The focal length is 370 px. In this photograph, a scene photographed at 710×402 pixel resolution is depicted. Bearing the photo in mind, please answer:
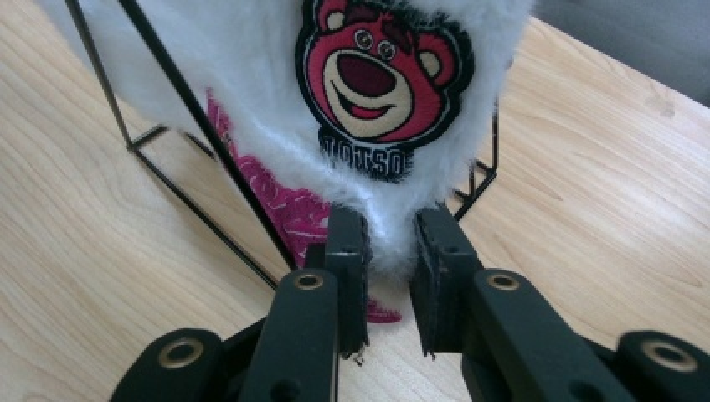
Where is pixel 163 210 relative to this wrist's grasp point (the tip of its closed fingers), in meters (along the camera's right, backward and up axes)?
(-0.124, -0.107, 0.001)

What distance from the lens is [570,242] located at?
23.7 cm

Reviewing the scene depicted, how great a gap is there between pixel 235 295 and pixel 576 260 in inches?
8.27

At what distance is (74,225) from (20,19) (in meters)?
0.197

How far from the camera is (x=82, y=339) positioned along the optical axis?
18.2 centimetres

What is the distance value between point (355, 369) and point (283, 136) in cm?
14.2

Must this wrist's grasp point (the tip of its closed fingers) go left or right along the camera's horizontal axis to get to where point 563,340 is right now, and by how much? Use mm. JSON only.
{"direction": "right", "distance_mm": 21}

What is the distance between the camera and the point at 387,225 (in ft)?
0.302

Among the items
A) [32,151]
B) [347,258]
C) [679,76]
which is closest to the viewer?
[347,258]

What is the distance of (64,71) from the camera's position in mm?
263

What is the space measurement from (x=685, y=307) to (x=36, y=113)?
43.7 centimetres

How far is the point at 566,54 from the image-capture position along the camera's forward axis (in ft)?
1.084

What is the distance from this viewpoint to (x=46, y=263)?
0.197 meters

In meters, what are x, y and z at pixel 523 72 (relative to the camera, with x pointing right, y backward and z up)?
(0.146, -0.312, 0.110)

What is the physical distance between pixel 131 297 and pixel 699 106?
457mm

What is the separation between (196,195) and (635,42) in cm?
167.3

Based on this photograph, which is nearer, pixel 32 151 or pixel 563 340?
pixel 563 340

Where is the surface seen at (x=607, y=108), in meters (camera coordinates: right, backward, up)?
(0.211, -0.302, 0.077)

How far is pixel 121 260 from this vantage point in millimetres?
202

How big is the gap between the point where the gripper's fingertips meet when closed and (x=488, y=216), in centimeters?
15.0

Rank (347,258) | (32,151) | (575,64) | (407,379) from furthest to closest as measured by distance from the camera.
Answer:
1. (575,64)
2. (32,151)
3. (407,379)
4. (347,258)

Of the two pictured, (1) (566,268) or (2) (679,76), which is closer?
(1) (566,268)

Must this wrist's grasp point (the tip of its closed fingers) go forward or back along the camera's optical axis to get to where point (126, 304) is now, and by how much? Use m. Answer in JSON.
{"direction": "forward", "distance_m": 0.080}

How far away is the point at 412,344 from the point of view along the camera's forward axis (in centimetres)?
19.6

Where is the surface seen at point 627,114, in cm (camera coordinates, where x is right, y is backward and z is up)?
(22.7, -30.0, 7.1)

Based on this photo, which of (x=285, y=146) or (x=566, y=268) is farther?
(x=566, y=268)

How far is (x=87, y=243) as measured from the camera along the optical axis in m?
0.205
